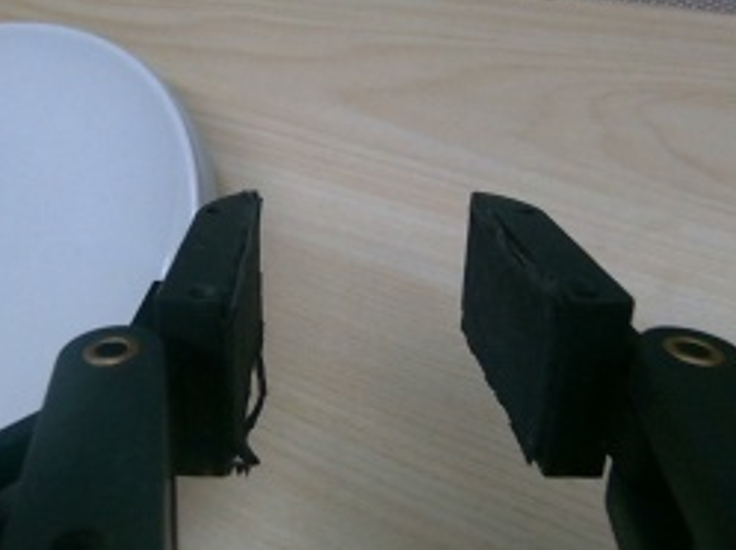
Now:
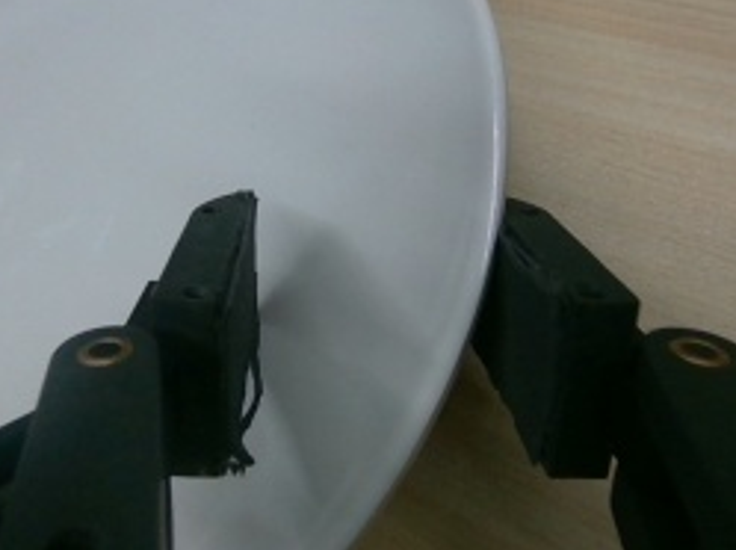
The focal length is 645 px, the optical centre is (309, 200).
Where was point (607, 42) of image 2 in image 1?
[357, 196]
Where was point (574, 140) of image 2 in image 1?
[329, 272]
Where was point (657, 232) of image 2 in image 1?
[378, 343]
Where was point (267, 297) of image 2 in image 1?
hidden
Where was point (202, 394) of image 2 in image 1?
on the gripper
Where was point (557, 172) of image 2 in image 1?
[314, 298]
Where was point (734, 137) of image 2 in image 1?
[434, 271]
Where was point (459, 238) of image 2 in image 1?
hidden
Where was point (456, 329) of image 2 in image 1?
hidden
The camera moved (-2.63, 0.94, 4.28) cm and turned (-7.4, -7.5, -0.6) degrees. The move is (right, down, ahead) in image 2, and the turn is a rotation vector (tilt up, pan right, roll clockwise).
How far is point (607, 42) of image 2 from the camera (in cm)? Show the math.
Match in image 1: (357, 196)
Lens distortion: small
With the camera's turn undone = (357, 196) rotated by (7.4, 7.5, 0.6) degrees = (445, 112)
Shift in x = 445 - 607 = -162 px
Pixels from centre = 445 - 309 = 136 px
Depth = (focal length · move right - pixels from centre · move ahead) / shift = (645 · (-2.63) - 136 · 4.28) / (-162) = (-1696.35 - 582.08) / (-162) = -2278.43 / (-162) = 14.1 cm
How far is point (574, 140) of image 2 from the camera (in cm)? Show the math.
Match in image 1: (329, 272)
Lens distortion: small
With the camera's turn undone = (329, 272) rotated by (7.4, 7.5, 0.6) degrees = (414, 189)
Shift in x = 414 - 574 = -160 px
Pixels from centre = 414 - 309 = 105 px
Depth = (focal length · move right - pixels from centre · move ahead) / shift = (645 · (-2.63) - 105 · 4.28) / (-160) = (-1696.35 - 449.4) / (-160) = -2145.75 / (-160) = 13.4 cm
